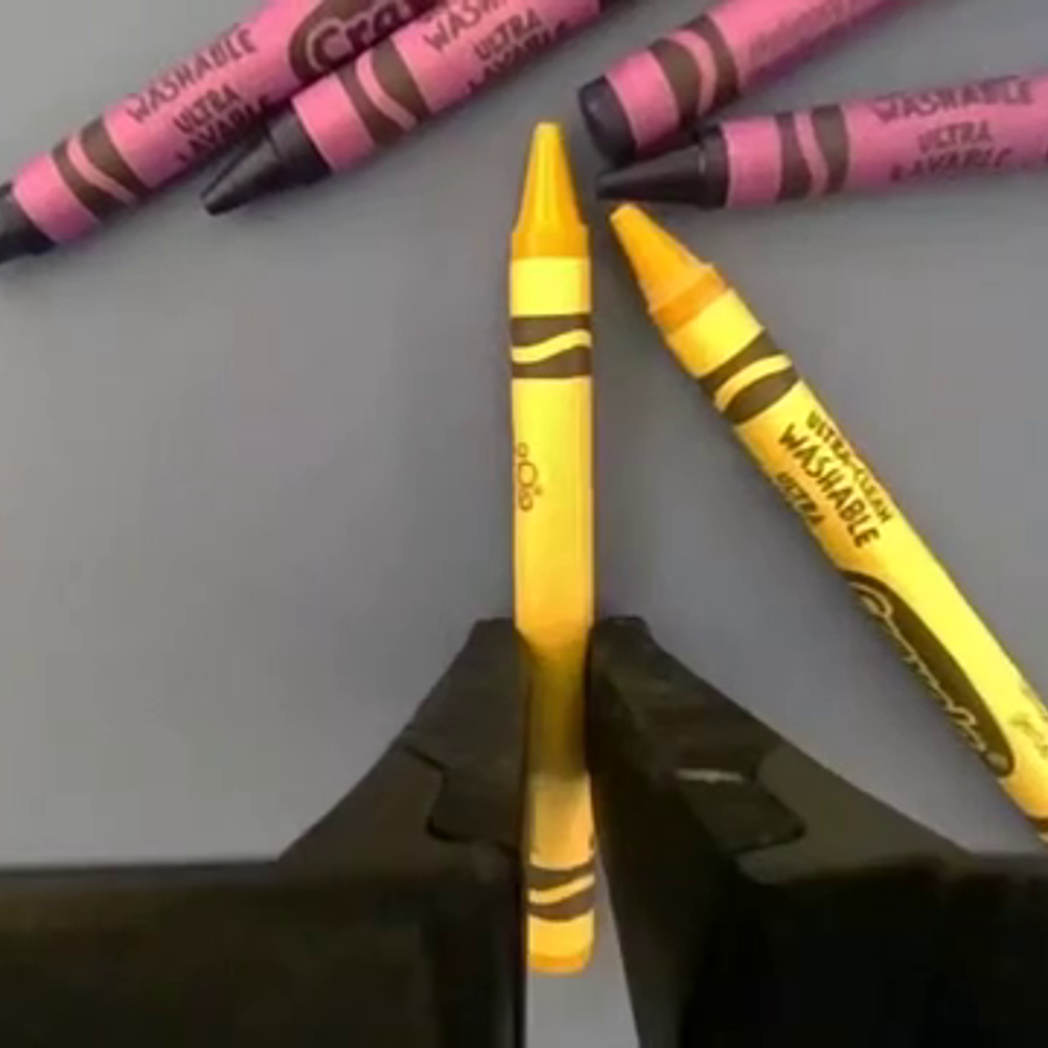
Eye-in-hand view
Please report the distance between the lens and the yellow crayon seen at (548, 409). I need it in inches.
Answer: 3.7 in.
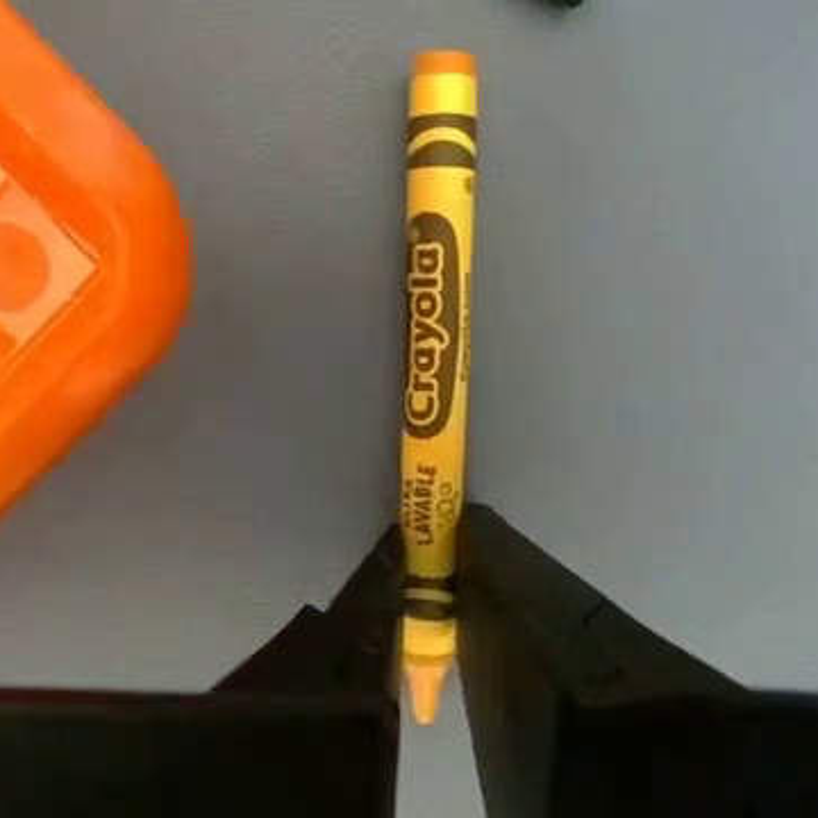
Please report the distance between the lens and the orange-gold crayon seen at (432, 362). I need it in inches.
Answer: 3.8 in.
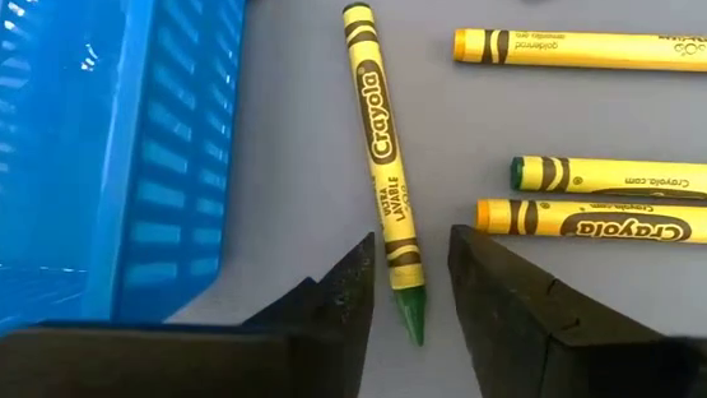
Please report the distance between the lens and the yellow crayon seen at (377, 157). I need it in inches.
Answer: 4.2 in.
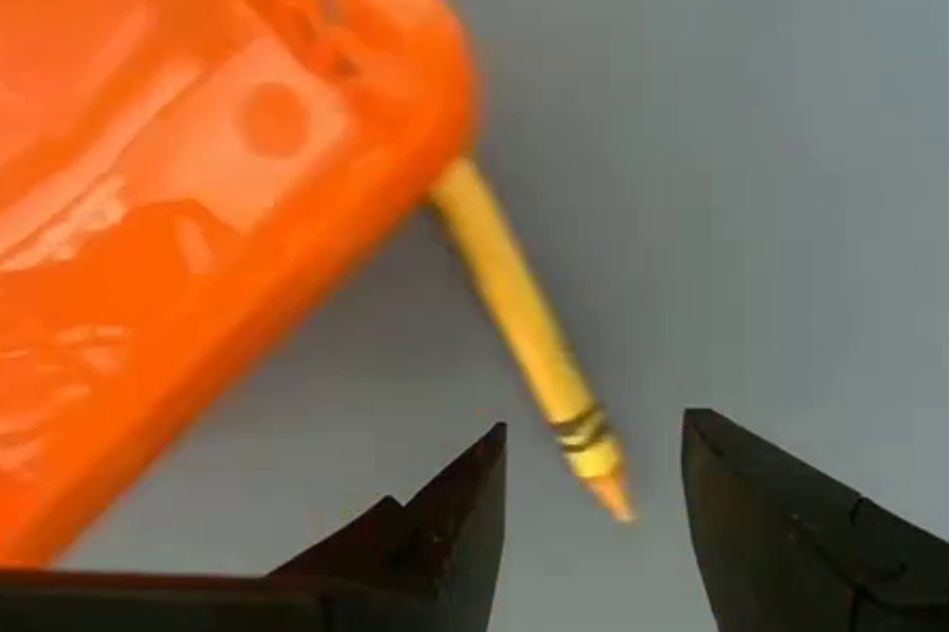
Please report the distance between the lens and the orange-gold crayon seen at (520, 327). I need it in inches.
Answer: 4.6 in.
